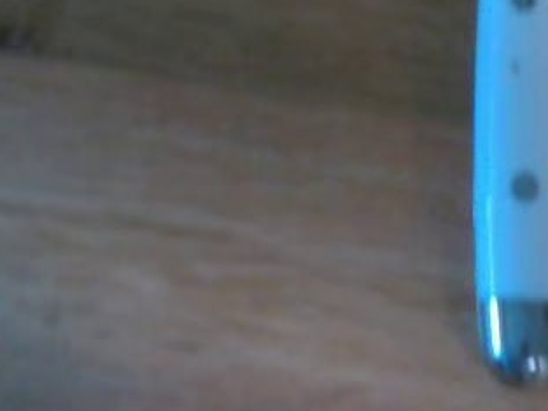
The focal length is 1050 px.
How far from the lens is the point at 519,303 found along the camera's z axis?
0.171 meters

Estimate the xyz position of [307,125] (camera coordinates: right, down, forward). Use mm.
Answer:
(6, -15, 195)

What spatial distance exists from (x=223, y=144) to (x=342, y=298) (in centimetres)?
3.6

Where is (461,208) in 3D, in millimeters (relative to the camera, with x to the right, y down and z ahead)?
(34, 1, 188)

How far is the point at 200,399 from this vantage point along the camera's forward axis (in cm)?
18.3

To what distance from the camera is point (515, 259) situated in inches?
6.79

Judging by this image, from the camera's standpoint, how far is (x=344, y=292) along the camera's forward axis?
0.610 ft

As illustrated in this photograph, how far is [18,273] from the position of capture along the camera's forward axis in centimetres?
19.1

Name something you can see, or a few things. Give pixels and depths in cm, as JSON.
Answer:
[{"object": "pale handle", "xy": [520, 147], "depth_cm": 17.6}]

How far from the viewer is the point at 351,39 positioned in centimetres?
19.8

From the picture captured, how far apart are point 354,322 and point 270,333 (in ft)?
0.048

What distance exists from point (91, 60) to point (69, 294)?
0.045 metres

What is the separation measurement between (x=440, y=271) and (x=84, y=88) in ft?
0.246

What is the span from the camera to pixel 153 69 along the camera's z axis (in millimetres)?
200

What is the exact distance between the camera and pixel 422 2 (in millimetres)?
199
